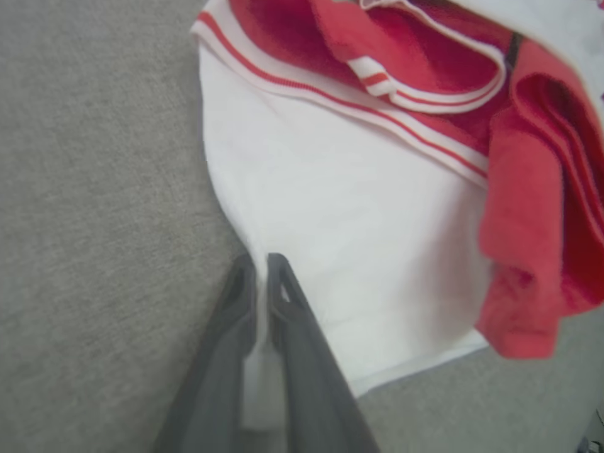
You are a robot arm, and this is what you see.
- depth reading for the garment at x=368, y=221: 11.7 cm
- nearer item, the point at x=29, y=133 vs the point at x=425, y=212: The point at x=29, y=133
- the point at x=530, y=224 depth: 9.7 cm
